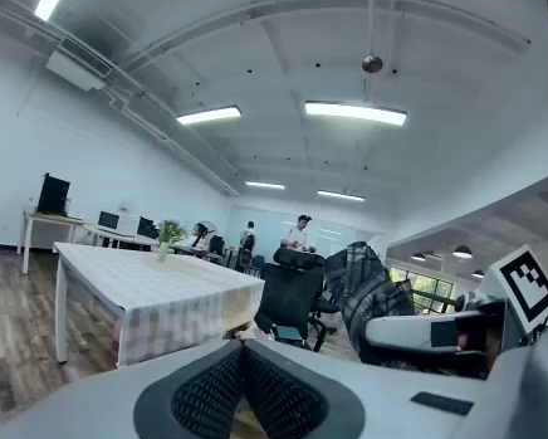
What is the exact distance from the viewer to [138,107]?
2.188 meters

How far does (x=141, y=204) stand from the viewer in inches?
107.90

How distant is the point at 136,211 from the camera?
2656 millimetres

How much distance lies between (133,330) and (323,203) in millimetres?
4685

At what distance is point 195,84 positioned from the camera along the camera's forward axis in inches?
91.24

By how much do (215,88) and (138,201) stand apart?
6.981 ft

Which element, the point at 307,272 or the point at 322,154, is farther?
the point at 322,154

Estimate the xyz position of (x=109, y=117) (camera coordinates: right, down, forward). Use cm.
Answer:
(-223.1, -156.9, 198.7)

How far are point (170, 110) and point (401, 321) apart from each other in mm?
3007

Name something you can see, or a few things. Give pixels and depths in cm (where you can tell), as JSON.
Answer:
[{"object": "umbrella", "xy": [373, 291]}, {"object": "chair", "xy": [289, 298], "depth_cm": 115.7}, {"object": "table", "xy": [152, 287], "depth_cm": 44.6}]

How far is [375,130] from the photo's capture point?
2.612 metres

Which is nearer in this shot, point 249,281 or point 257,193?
point 249,281

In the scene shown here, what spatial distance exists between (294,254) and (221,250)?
3849mm

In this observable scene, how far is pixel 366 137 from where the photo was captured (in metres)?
2.854

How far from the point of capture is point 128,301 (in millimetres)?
311

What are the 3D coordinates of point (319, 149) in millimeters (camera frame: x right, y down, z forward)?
(878, -1333, 3592)

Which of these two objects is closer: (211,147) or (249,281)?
(249,281)

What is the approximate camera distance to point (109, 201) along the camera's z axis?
2.210m
